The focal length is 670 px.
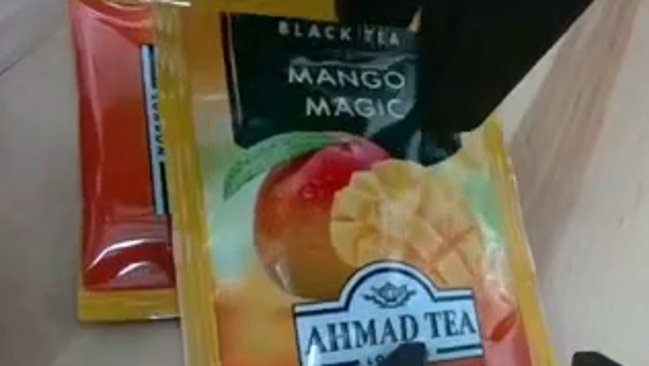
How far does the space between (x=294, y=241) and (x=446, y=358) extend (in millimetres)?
32

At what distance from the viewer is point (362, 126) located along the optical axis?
12.3 cm

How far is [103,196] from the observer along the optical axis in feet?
0.368

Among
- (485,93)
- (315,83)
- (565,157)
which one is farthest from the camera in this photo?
(565,157)

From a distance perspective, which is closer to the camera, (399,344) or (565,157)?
(399,344)

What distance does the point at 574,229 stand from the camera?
138mm

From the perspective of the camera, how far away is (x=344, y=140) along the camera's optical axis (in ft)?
0.396

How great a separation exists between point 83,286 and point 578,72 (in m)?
0.123

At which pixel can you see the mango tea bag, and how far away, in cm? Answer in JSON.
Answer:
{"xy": [358, 286], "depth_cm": 11.1}

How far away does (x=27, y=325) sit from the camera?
10.3 centimetres

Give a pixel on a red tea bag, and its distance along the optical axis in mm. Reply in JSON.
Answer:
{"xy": [120, 163], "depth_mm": 115}

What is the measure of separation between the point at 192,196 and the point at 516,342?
62mm

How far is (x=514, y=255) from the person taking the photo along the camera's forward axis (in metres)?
0.124

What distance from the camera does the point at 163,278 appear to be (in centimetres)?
10.8

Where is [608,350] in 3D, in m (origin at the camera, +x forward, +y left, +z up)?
(0.124, -0.057, -0.033)

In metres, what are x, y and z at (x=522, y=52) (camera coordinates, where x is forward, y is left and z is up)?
(0.098, -0.030, 0.020)

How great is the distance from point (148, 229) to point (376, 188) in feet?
0.125

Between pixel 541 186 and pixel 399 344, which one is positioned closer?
pixel 399 344

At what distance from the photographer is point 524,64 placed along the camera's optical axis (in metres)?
0.101
